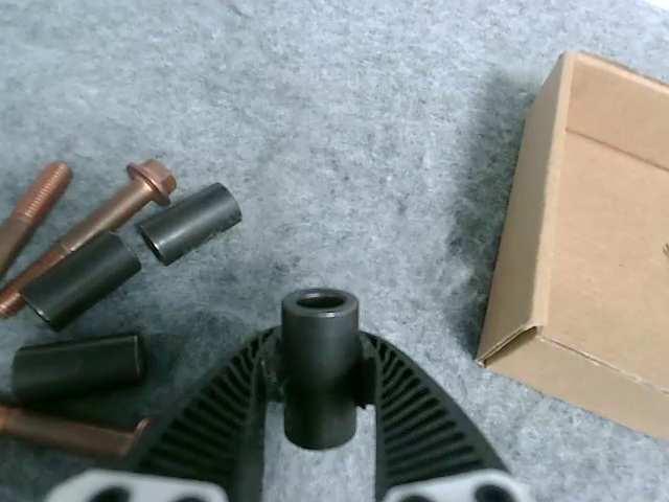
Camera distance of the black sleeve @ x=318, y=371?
11.1 cm.
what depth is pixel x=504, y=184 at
22.7 cm.
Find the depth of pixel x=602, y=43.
31.8 cm.
